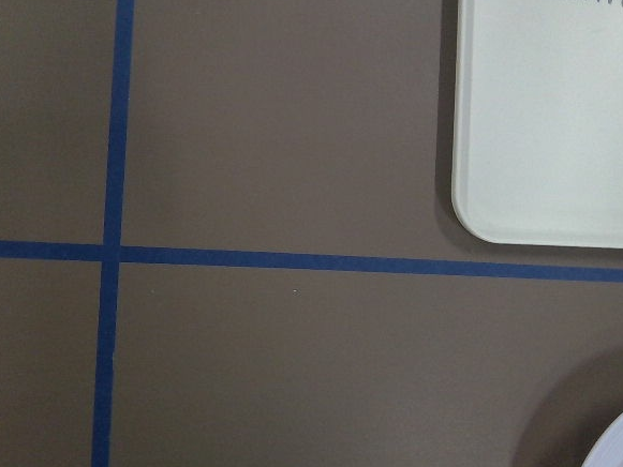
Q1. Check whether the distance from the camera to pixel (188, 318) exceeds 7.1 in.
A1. Yes.

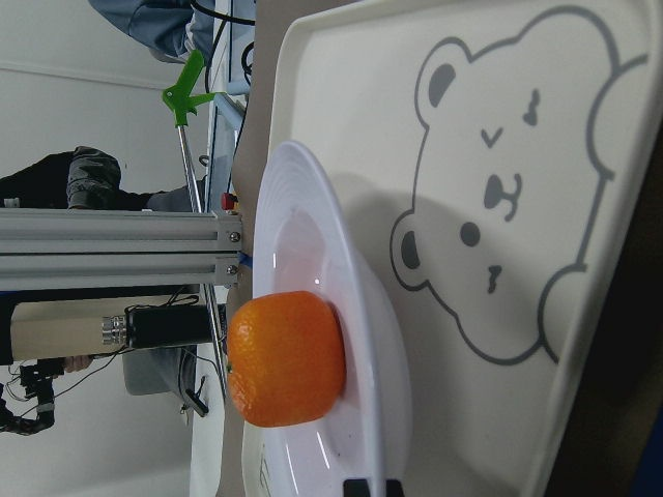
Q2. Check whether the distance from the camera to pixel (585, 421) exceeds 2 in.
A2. Yes.

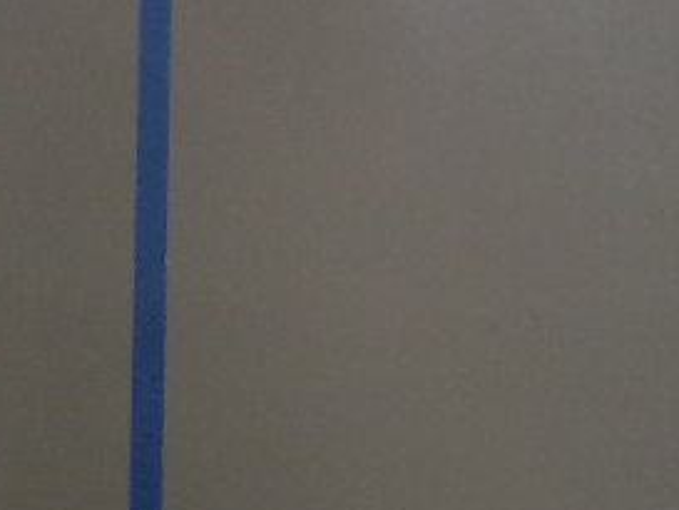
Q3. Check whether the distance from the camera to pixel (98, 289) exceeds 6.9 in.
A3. Yes.

